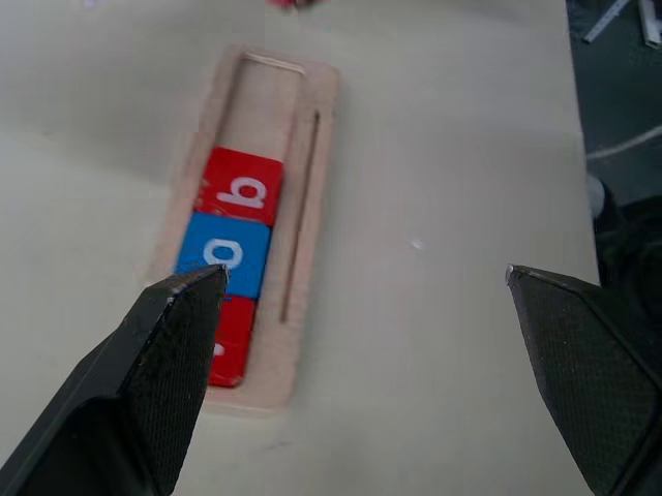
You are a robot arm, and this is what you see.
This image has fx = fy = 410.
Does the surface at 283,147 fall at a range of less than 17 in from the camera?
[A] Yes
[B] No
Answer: [A] Yes
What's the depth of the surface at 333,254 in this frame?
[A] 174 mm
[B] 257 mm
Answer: [A] 174 mm
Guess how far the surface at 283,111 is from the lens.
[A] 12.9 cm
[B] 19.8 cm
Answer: [B] 19.8 cm
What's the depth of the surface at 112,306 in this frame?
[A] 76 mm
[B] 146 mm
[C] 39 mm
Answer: [B] 146 mm
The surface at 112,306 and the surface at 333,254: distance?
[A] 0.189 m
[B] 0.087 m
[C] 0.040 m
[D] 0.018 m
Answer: [B] 0.087 m
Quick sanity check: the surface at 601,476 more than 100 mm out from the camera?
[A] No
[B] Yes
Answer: [A] No
